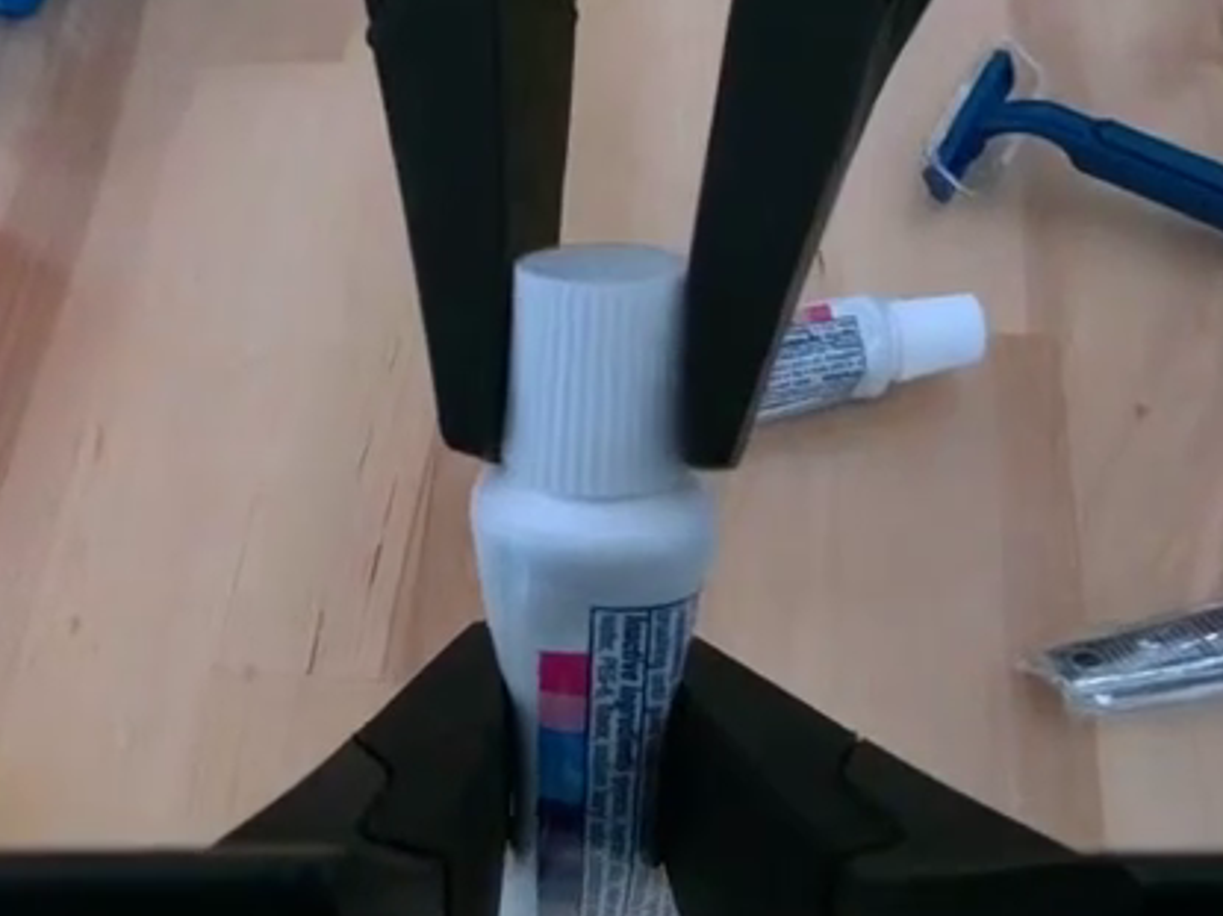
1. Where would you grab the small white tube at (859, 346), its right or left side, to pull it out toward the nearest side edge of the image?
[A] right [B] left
A
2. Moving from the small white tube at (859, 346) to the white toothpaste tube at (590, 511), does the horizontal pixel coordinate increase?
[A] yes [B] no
B
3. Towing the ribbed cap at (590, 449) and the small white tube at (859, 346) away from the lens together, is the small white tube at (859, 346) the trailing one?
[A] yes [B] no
B
